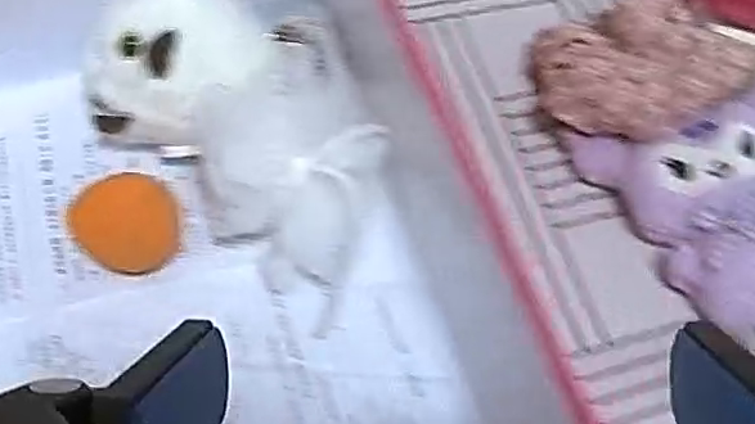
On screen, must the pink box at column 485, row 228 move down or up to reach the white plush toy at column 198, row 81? Up.
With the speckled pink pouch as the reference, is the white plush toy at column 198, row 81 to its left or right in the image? Left.
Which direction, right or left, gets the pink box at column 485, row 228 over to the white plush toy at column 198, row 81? Left.
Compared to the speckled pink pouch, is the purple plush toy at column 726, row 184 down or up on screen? Down.
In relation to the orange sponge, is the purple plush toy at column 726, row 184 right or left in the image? Right.
